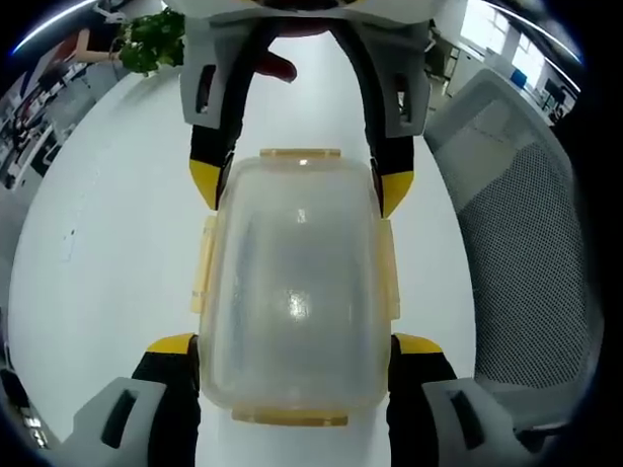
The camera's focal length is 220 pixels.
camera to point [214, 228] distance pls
13.9cm.
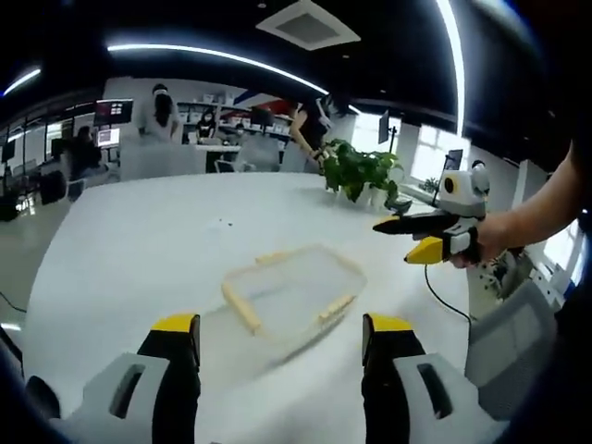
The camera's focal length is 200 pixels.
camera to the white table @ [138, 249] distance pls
30.1cm.
